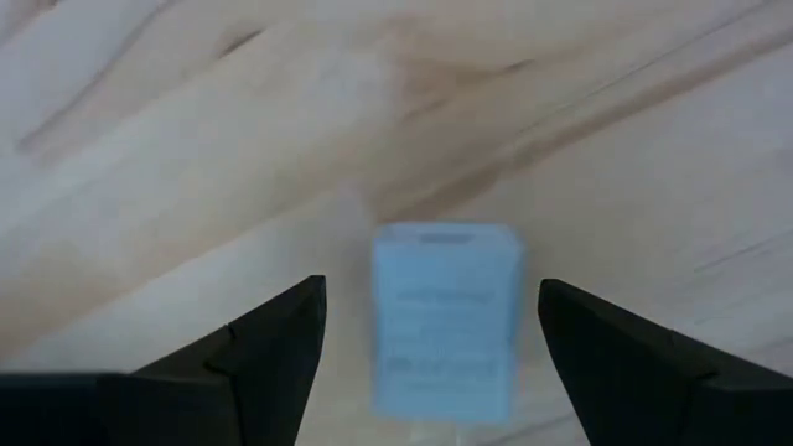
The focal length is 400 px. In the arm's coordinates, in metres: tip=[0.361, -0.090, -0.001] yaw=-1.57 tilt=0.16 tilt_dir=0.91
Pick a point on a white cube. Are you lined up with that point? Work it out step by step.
White cube: at (447, 319)
Where the gripper would land: (436, 293)
Offset right in the picture ~ 0.003 m
Offset up in the picture ~ 0.001 m
Picture right, in the arm's axes = (cos(yaw), sin(yaw)) = (cos(-1.57), sin(-1.57)) = (0.001, -1.000)
Picture up, in the arm's axes = (-sin(yaw), cos(yaw)) = (1.000, 0.001)
Move = offset right * picture right + offset up * picture up = 0.003 * (0.001, -1.000) + 0.001 * (1.000, 0.001) = (0.001, -0.003) m
New position = tip + move = (0.361, -0.090) + (0.001, -0.003) = (0.362, -0.093) m
Distance to move = sqrt(0.001**2 + (-0.003)**2) = 0.003 m
Lined up (within 0.02 m)? 0.003 < 0.02, so yes
